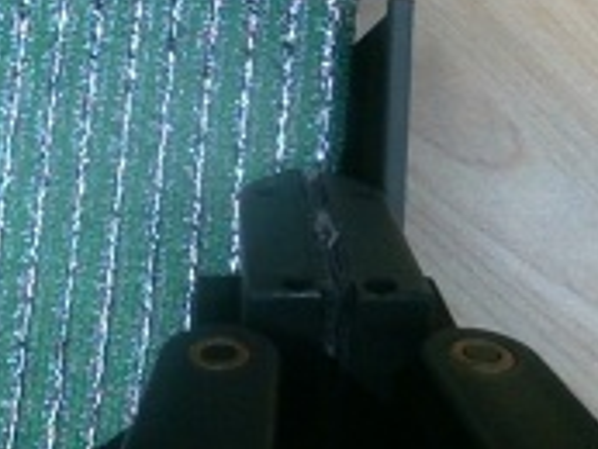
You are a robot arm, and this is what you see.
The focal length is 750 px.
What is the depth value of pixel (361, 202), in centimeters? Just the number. 10.3
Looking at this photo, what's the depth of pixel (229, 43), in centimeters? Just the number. 11.6
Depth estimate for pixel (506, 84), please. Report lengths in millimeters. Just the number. 154
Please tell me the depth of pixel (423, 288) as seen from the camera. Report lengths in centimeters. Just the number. 8.3
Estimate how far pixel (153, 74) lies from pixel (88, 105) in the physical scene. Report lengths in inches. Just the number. 0.4
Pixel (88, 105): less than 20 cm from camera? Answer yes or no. yes
